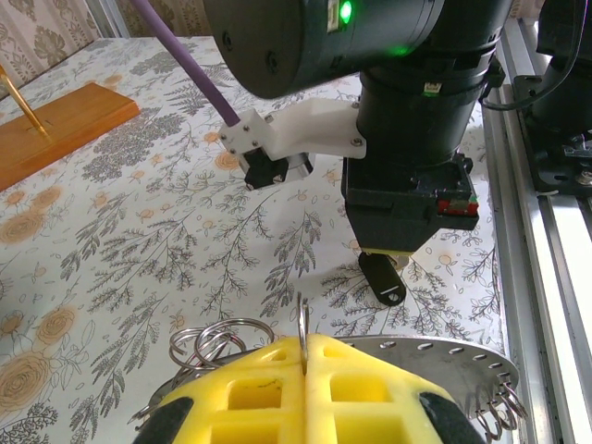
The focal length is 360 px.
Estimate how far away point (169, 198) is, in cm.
35.7
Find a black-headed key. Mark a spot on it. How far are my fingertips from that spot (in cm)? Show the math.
Where the fingertips would meet: at (306, 354), depth: about 9.4 cm
Black-headed key: at (384, 278), depth: about 25.7 cm
Ahead = object depth - fingertip depth = 25.7 - 9.4 = 16.3 cm
Right of the fingertips: about 5.9 cm
Down from the fingertips: about 0.6 cm
Distance = sqrt(ahead^2 + right^2 + down^2) = sqrt(16.3^2 + 5.9^2 + 0.6^2) = 17.3 cm
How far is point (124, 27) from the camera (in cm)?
75.5
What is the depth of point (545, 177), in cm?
30.7
